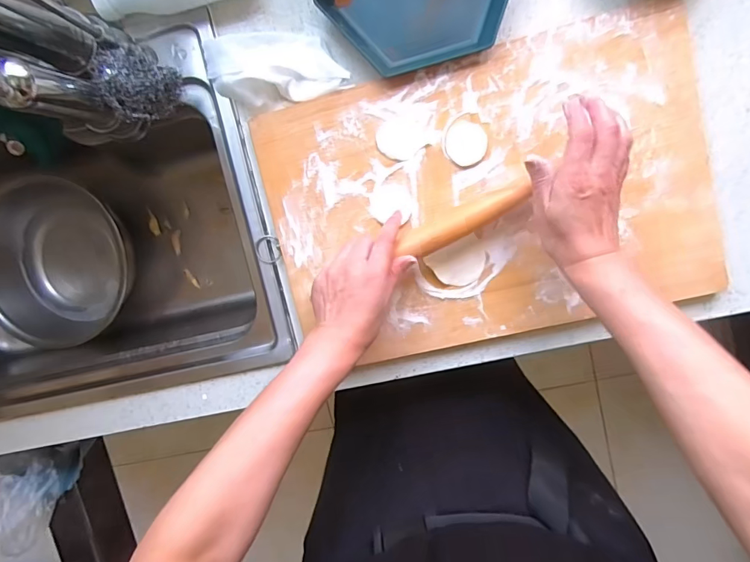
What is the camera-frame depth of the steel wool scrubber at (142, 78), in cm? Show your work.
Opposite edges: (90, 83), (183, 83)
Physical span across the view ≈ 9.9 cm
Span in the image = 183 − 90 = 93 px
Focal length ≈ 450 px
Depth = focal length × physical span ÷ span in the image = 450 × 9.9 ÷ 93 = 47.9 cm
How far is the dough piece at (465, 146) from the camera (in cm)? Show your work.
Opposite edges: (465, 119), (465, 167)
Physical span across the view ≈ 5.3 cm
Span in the image = 167 − 119 = 48 px
Depth = focal length × physical span ÷ span in the image = 450 × 5.3 ÷ 48 = 49.7 cm
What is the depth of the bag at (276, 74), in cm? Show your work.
Opposite edges: (213, 85), (349, 72)
Physical span across the view ≈ 15.4 cm
Span in the image = √((349 − 213)² + (85 − 72)²) = 137 px
Depth = focal length × physical span ÷ span in the image = 450 × 15.4 ÷ 137 = 50.6 cm
